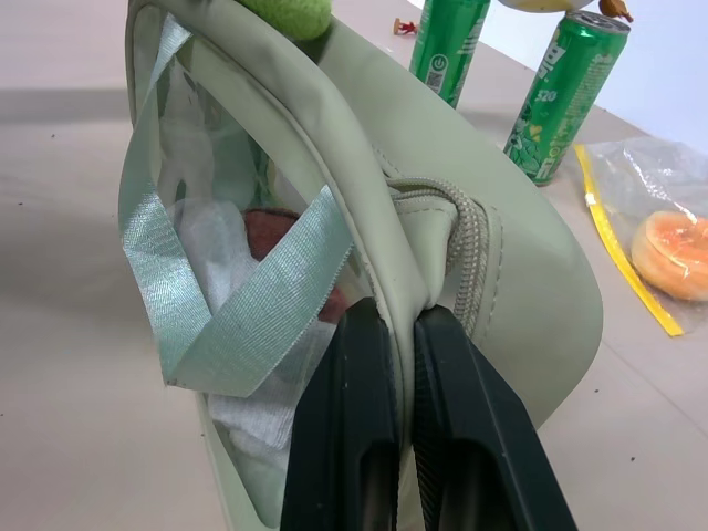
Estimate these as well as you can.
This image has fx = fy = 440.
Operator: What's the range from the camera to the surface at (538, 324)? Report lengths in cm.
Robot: It's 10.4 cm away.
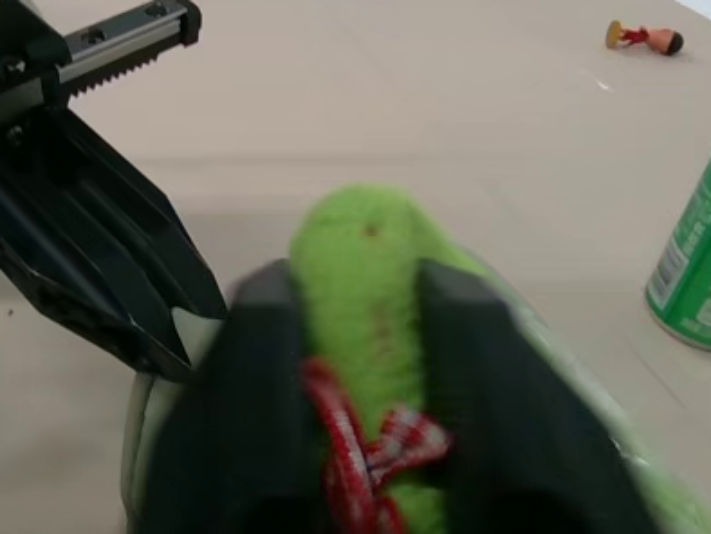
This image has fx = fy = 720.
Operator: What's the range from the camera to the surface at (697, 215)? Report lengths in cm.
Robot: It's 33.5 cm away.
